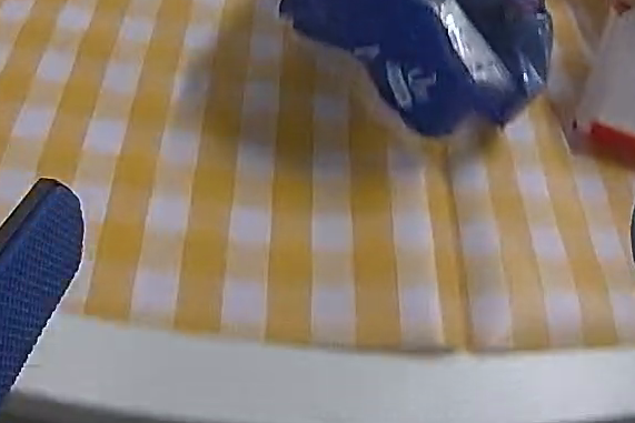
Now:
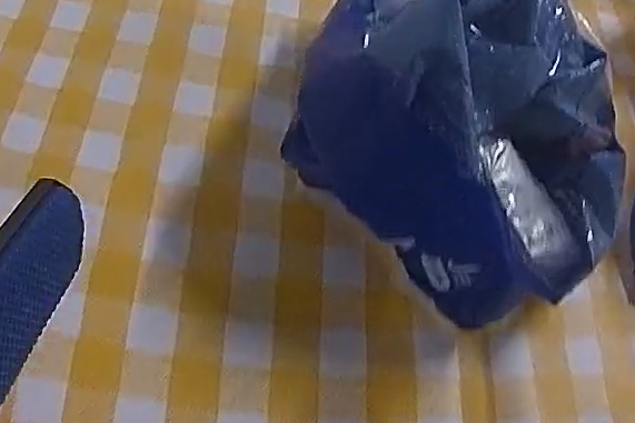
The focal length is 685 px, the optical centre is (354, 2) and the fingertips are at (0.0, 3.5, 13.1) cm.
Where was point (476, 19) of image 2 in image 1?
out of view
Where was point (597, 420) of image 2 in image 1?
[547, 232]
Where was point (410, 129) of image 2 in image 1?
out of view
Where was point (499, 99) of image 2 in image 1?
out of view
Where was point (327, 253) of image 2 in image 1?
[317, 98]
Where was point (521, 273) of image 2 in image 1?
[468, 95]
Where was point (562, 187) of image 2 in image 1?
[500, 40]
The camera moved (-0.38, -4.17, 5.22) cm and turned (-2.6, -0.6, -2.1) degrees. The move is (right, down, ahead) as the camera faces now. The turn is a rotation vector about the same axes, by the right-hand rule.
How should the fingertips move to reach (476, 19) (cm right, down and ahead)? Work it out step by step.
In image 1: out of view, so can't triangulate
Depth by eye ≈ 14.6 cm
Right of the camera = (x - centre x) · depth / focal length = (476 - 354) · 14.6 / 685 = 2.6 cm
Down from the camera = (y - centre y) · depth / focal length = (19 - 2) · 14.6 / 685 = 0.4 cm
Offset = (right, down, depth) - fingertips = (2.6, 0.4, 14.6) - (0.0, 3.5, 13.1) = (2.6, -3.1, 1.5) cm
If I closed now, would that point be between the fingertips? no
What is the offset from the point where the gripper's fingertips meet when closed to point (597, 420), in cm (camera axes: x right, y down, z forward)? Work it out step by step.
In image 1: (547, 232)
Lens distortion: too large to triangulate
Depth by eye ≈ 13.8 cm
Right of the camera ≈ 6.0 cm
Down from the camera ≈ 10.3 cm
Offset = (right, down, depth) - fingertips = (6.0, 10.3, 13.8) - (0.0, 3.5, 13.1) = (6.0, 6.8, 0.7) cm
If I closed now, would that point be between the fingertips? no
